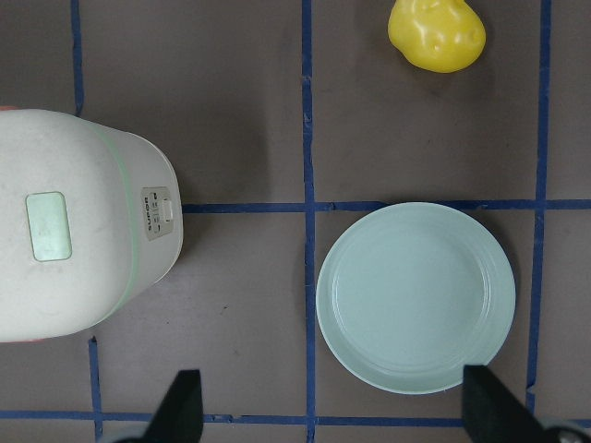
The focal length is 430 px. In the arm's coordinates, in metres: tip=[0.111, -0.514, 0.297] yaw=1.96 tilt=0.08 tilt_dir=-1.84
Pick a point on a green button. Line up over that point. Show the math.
Green button: pixel (46, 208)
Where the gripper would land: (328, 266)
Offset right in the image ≈ -0.185 m
Offset up in the image ≈ 0.065 m
Image right, in the arm's axes = (cos(yaw), sin(yaw)) = (cos(1.96), sin(1.96)) = (-0.379, 0.925)
Image up, in the arm's axes = (-sin(yaw), cos(yaw)) = (-0.925, -0.379)
Move = offset right * image right + offset up * image up = -0.185 * (-0.379, 0.925) + 0.065 * (-0.925, -0.379) = (0.010, -0.196) m
Goal = tip + move = (0.111, -0.514) + (0.010, -0.196) = (0.121, -0.710) m
Distance to move = sqrt(0.010^2 + (-0.196)^2) = 0.196 m
Lined up before the move (within 0.02 m)? 0.196 >= 0.02, so no
